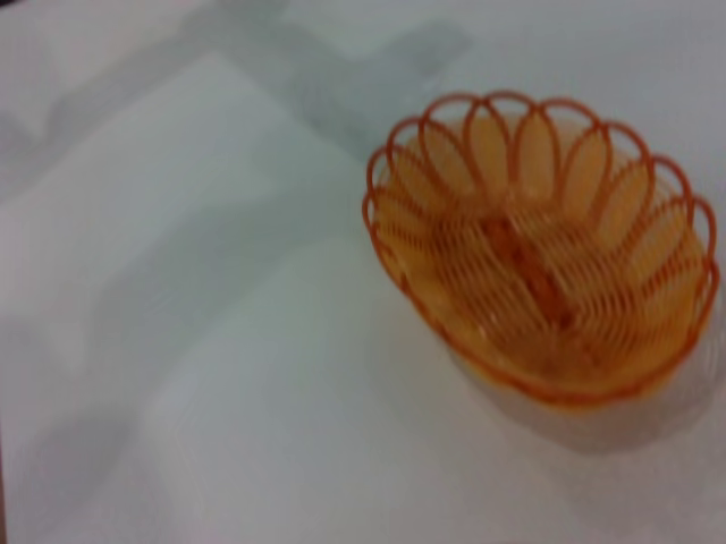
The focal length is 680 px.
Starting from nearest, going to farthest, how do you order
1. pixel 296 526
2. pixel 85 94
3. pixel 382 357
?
pixel 296 526
pixel 382 357
pixel 85 94

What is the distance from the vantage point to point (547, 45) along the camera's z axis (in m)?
0.49

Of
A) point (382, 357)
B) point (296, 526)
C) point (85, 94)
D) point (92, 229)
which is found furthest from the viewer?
point (85, 94)

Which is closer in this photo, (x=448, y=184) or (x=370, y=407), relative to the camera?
(x=370, y=407)

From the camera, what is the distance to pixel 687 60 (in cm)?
45.8

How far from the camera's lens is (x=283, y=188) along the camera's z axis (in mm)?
436

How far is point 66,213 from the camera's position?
17.78 inches

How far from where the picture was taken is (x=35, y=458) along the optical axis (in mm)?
337

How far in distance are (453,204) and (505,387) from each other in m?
0.10

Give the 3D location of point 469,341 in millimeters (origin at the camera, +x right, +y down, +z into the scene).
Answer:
(43, 30, 303)

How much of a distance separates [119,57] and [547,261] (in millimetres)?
409

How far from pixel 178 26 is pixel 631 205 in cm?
42.3

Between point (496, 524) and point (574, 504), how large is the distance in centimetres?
3.3

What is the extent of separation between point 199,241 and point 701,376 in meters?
0.28

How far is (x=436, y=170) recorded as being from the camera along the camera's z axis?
0.37 metres

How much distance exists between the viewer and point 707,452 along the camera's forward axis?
0.29 metres

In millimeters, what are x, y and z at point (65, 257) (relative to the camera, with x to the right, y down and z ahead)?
(-187, -10, 425)

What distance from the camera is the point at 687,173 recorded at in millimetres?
394

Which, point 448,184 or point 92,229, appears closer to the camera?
point 448,184

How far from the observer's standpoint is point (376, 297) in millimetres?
370

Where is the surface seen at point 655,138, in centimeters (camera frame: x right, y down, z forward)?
(17.1, -8.2, 41.6)

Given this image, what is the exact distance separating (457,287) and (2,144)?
0.38 metres

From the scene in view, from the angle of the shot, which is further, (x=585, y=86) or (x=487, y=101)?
(x=585, y=86)
